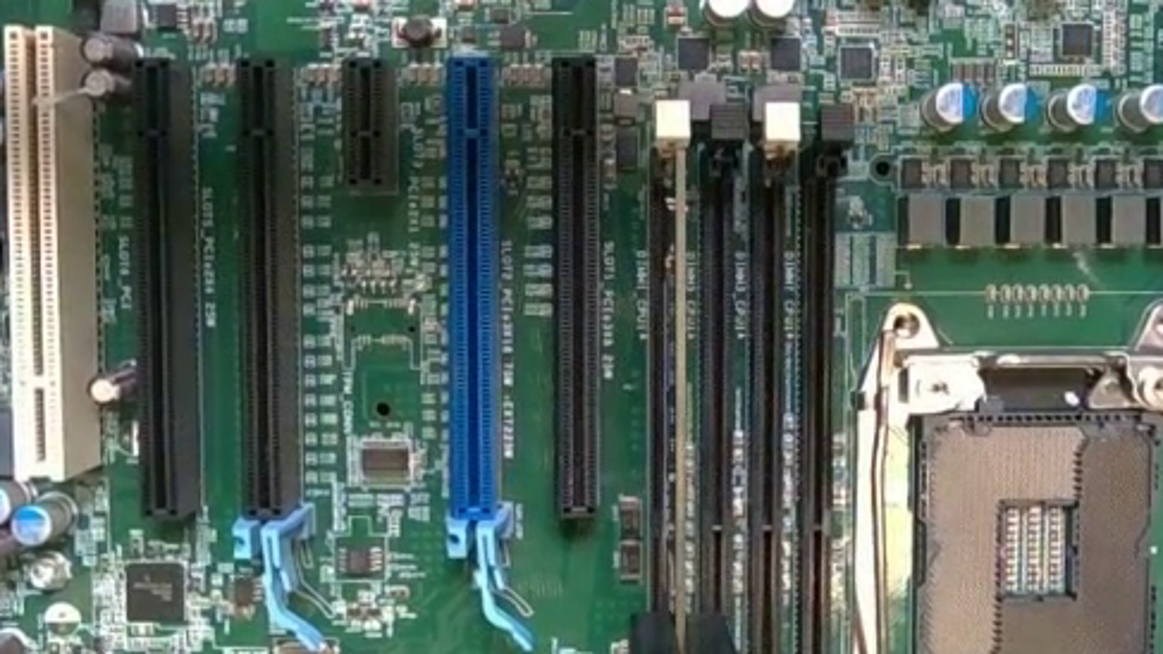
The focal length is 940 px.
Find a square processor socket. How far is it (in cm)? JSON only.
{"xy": [1032, 497], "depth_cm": 19.6}
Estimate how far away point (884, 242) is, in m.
0.20
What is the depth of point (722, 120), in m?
0.18
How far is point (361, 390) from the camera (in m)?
0.19
